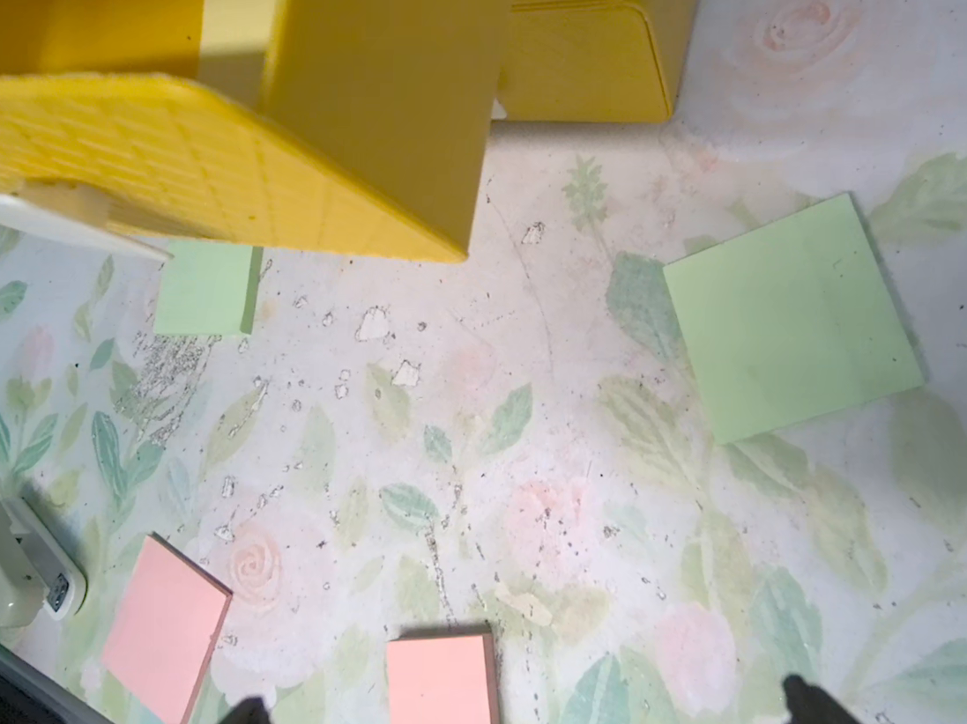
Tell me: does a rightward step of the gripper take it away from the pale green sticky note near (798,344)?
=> no
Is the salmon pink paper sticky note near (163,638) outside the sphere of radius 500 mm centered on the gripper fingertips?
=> no
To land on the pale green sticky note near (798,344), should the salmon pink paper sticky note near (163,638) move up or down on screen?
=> up
